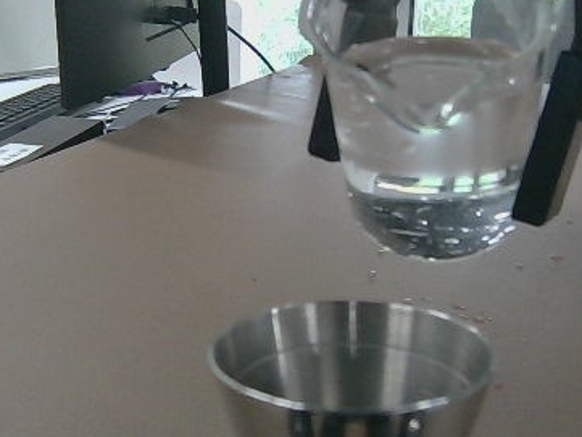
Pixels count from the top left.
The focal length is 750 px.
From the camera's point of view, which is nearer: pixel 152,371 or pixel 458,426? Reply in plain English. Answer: Looks like pixel 458,426.
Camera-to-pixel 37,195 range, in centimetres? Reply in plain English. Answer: Approximately 71.9 cm.
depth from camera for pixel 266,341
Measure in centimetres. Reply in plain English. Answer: Its depth is about 13.9 cm.
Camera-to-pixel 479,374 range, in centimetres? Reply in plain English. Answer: I'd estimate 12.5 cm.
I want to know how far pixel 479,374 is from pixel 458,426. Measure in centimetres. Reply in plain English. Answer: roughly 1.5 cm
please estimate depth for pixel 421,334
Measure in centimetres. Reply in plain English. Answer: That's 13.7 cm.
